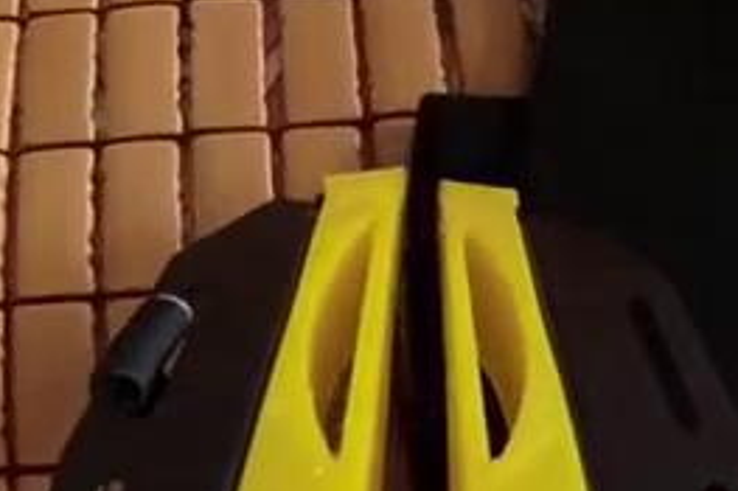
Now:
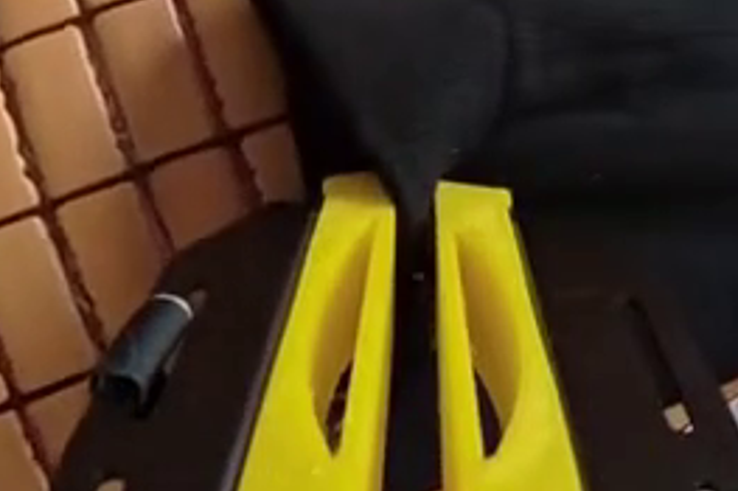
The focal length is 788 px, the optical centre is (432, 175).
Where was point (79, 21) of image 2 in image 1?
[180, 137]
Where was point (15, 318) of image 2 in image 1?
[34, 390]
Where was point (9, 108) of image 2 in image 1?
[94, 198]
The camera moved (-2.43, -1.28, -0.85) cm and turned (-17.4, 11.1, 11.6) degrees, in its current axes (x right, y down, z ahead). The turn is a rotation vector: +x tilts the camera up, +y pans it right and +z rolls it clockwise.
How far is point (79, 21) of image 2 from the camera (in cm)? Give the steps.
Match in image 1: (180, 137)
Lens distortion: too large to triangulate
Depth by eye ≈ 20.3 cm
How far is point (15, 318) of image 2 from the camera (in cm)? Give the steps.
Match in image 1: (34, 390)
Lens distortion: too large to triangulate
Depth by eye ≈ 19.1 cm
